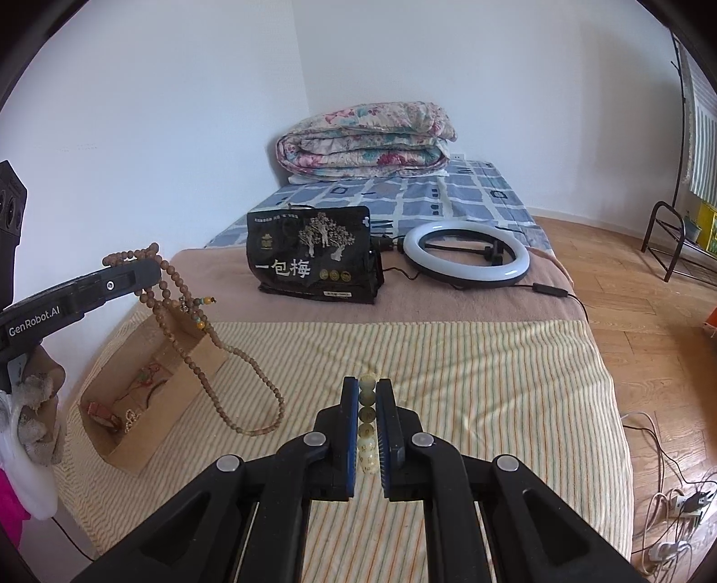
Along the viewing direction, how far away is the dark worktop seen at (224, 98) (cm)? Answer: I can't spot any dark worktop.
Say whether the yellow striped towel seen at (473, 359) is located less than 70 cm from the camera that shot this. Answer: yes
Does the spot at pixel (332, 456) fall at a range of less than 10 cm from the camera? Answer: yes
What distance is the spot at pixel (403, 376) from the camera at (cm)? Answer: about 32.0 cm
